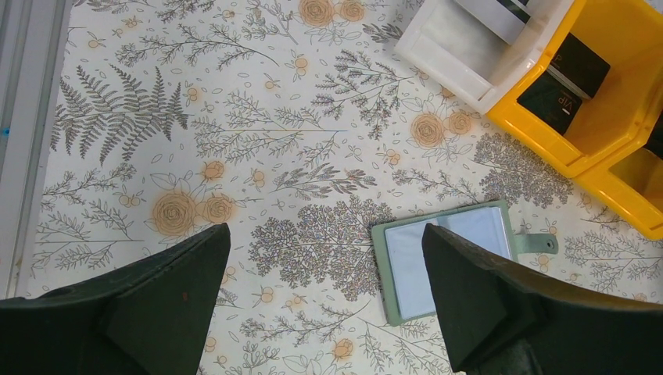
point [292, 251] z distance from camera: 33.7 centimeters
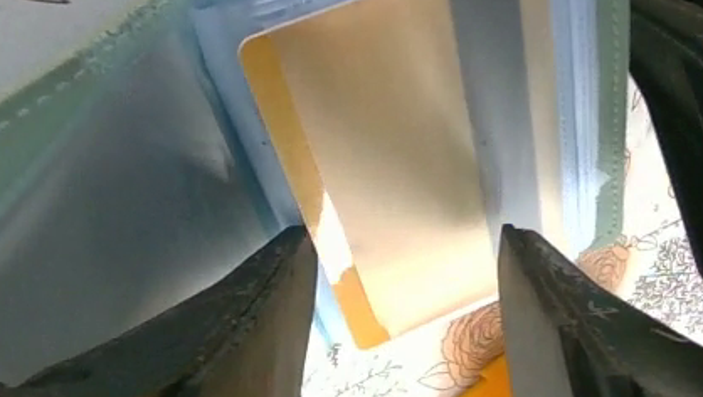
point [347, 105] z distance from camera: 12.8 centimeters
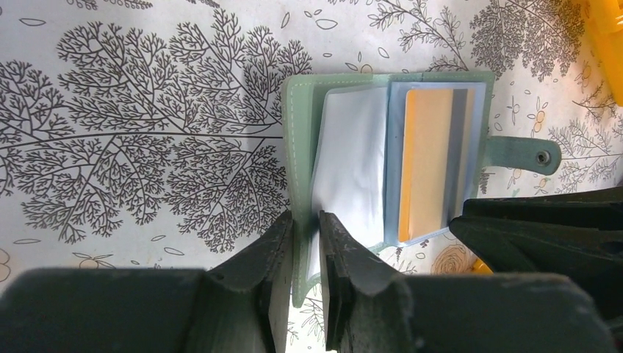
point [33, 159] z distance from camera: 11.5 centimeters
